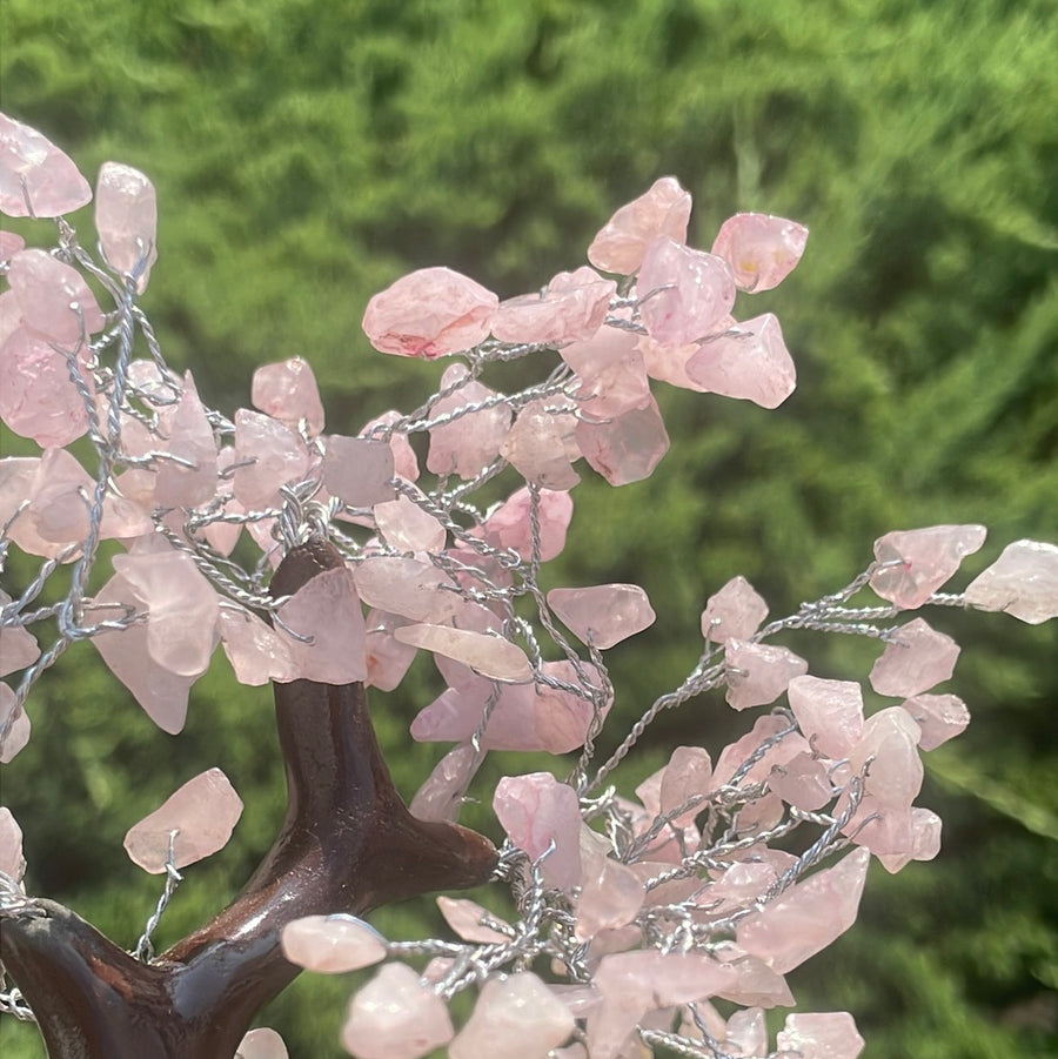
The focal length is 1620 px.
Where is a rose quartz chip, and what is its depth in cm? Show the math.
Position in the image: (429, 314)
Endpoints: (363, 324), (499, 303)
Span in pixels = √((499 − 363)² + (324 − 303)²) = 138 px
Physical span ≈ 1.2 cm
Distance = focal length × physical span ÷ span in pixels = 1620 × 1.2 ÷ 138 = 14.1 cm
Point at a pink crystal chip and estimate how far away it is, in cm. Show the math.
Position in the image: (191, 823)
Endpoints: (133, 862), (234, 790)
Span in pixels = √((234 − 133)² + (862 − 790)²) = 124 px
Physical span ≈ 1.2 cm
Distance = focal length × physical span ÷ span in pixels = 1620 × 1.2 ÷ 124 = 15.7 cm
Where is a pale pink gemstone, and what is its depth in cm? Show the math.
Position in the image: (471, 650)
Endpoints: (394, 630), (531, 670)
Span in pixels = √((531 − 394)² + (670 − 630)²) = 143 px
Physical span ≈ 1.3 cm
Distance = focal length × physical span ÷ span in pixels = 1620 × 1.3 ÷ 143 = 14.7 cm
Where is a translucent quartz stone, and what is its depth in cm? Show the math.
Position in the image: (189, 450)
Endpoints: (183, 507), (189, 372)
Span in pixels = √((189 − 183)² + (507 − 372)²) = 135 px
Physical span ≈ 1.1 cm
Distance = focal length × physical span ÷ span in pixels = 1620 × 1.1 ÷ 135 = 13.2 cm
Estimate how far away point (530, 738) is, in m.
0.16
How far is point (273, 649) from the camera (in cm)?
13.8
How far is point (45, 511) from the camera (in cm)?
13.4
